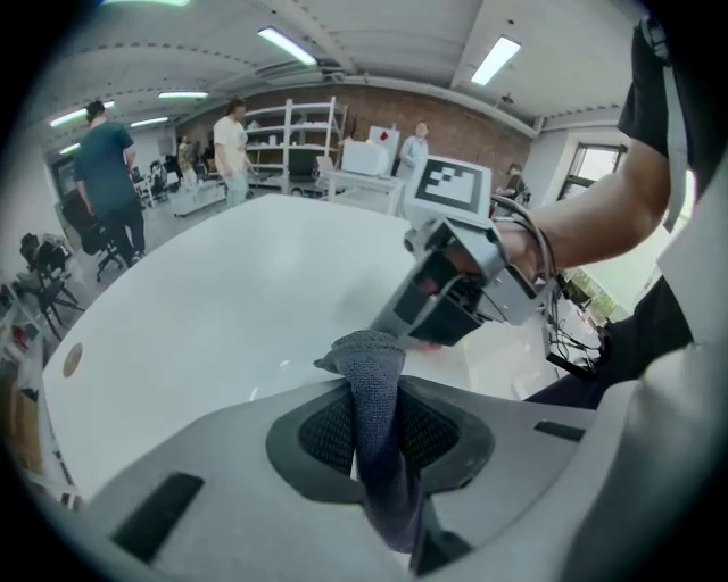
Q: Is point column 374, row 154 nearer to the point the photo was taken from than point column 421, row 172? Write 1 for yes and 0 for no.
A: 0
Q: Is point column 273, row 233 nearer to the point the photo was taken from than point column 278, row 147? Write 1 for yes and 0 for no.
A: 1
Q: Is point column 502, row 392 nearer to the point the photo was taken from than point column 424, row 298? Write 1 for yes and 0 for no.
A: 0
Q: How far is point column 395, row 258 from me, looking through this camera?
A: 373 mm.
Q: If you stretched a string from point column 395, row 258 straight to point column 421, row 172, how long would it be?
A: 245 mm.
